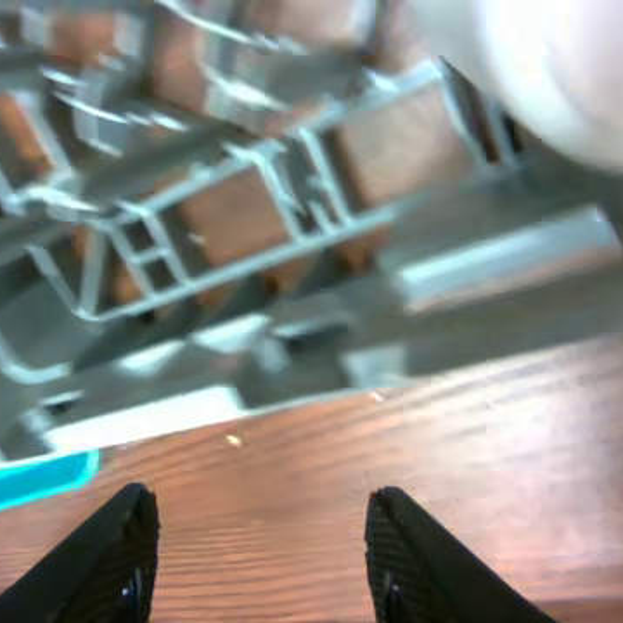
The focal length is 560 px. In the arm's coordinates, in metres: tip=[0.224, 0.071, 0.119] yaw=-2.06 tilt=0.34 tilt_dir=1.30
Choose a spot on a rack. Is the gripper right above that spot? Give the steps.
Rack: pixel (231, 208)
Going straight down, the gripper lands at: (309, 402)
Gap right in the image ≈ -0.057 m
Gap up in the image ≈ 0.007 m
Image right, in the arm's axes = (cos(yaw), sin(yaw)) = (cos(-2.06), sin(-2.06)) = (-0.470, -0.883)
Image up, in the arm's axes = (-sin(yaw), cos(yaw)) = (0.883, -0.470)
Move = gap right × image right + gap up × image up = -0.057 × (-0.470, -0.883) + 0.007 × (0.883, -0.470) = (0.033, 0.047) m
Goal = tip + move = (0.224, 0.071) + (0.033, 0.047) = (0.257, 0.118) m
Length of the move = √(0.033² + 0.047²) = 0.057 m
Lined up (within 0.02 m)? 0.057 ≥ 0.02, so no
